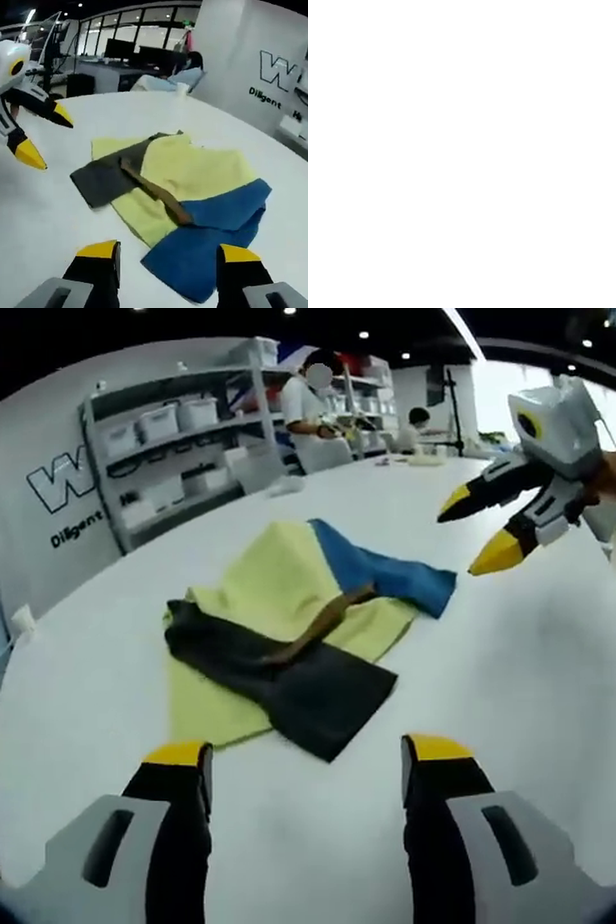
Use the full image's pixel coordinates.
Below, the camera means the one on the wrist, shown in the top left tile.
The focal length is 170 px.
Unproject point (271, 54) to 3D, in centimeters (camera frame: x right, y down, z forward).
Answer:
(164.1, -148.3, 169.8)

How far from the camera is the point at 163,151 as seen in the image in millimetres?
312

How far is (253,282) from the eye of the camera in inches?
1.92

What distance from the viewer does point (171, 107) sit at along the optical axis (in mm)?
691

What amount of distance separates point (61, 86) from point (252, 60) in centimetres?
387.0

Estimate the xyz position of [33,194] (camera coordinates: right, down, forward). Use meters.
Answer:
(-0.182, 0.056, 0.201)

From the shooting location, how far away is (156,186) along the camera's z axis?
0.259 meters

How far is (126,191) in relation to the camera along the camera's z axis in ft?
0.811

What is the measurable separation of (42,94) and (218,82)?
2.599 meters

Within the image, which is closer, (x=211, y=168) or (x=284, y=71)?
(x=211, y=168)

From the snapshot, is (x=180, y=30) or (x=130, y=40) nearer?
(x=180, y=30)

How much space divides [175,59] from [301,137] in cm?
209.4

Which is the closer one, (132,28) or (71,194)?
(71,194)

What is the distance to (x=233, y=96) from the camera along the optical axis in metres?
2.287

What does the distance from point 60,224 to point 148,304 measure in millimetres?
141

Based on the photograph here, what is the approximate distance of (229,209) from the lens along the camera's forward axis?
22.6cm

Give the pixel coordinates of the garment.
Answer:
(180, 199)

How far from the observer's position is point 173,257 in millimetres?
165
